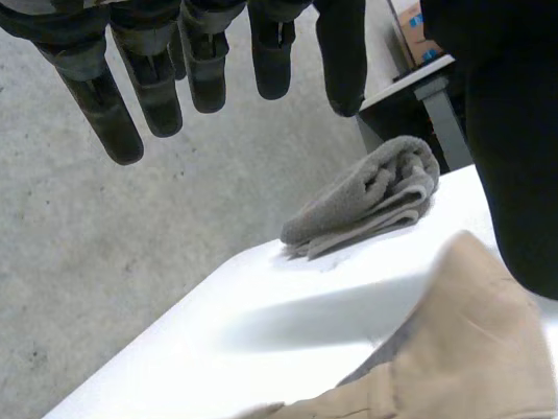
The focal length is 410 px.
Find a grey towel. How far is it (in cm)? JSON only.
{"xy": [380, 195], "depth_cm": 52.2}
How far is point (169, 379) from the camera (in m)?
0.445
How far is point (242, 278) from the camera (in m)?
0.683
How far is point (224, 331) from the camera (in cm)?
49.1
